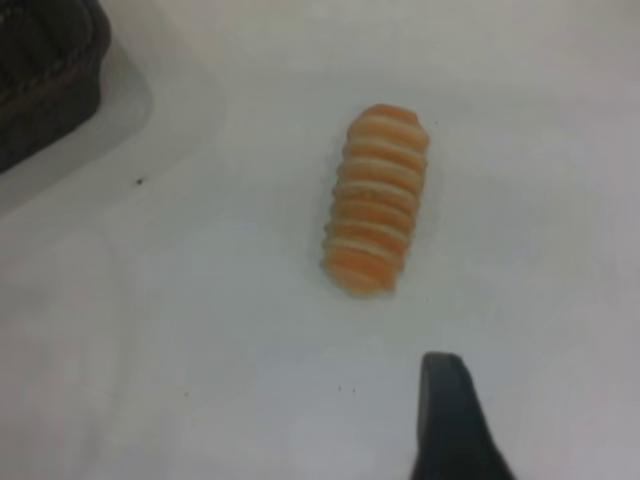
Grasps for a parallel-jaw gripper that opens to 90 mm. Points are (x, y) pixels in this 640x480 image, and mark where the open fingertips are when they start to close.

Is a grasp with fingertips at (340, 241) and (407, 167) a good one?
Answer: No

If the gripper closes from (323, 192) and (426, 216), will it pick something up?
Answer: Yes

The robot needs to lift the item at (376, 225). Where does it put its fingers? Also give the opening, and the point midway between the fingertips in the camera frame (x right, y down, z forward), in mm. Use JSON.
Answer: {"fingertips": [[319, 190], [432, 212]], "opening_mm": 86, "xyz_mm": [45, -33, 454]}

